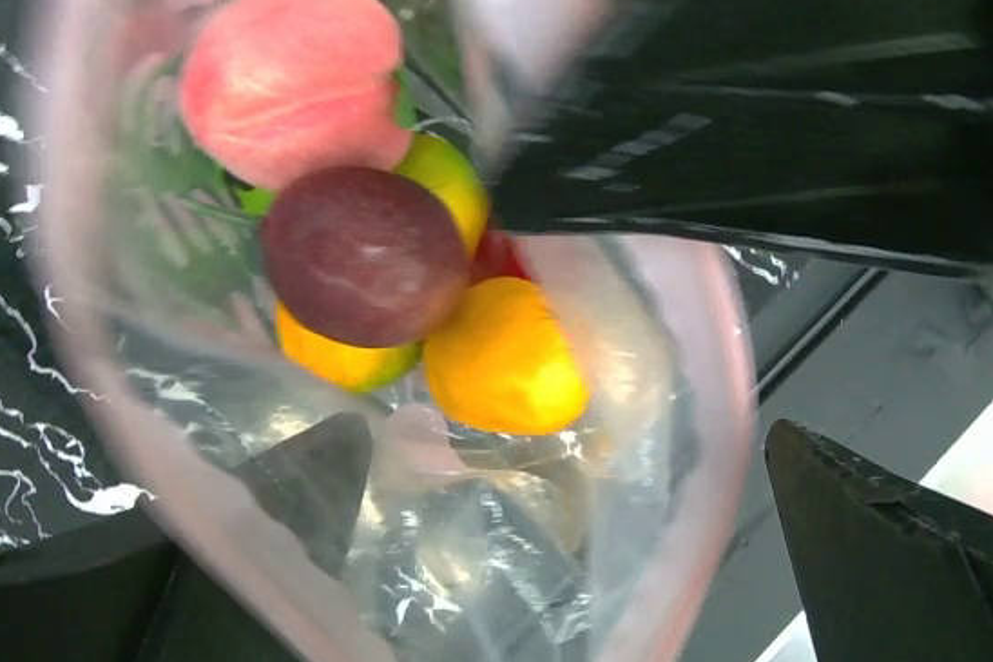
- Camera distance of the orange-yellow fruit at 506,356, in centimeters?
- about 23.8 cm
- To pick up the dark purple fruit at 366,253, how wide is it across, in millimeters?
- about 59 mm
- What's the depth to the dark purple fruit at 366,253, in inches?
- about 7.8 in
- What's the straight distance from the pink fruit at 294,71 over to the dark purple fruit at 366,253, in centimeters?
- about 7.1 cm
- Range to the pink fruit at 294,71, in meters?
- about 0.221 m
